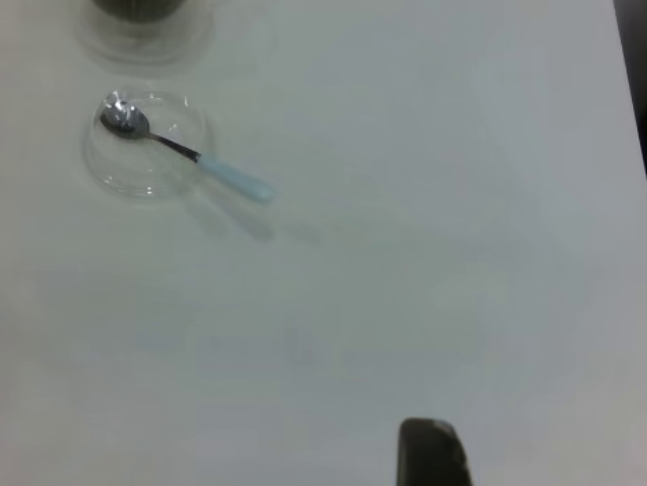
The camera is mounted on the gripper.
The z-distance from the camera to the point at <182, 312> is 50 cm.
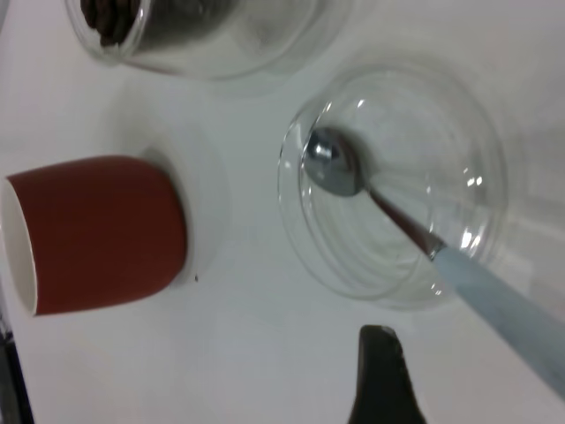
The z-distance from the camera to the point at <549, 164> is 15 cm.
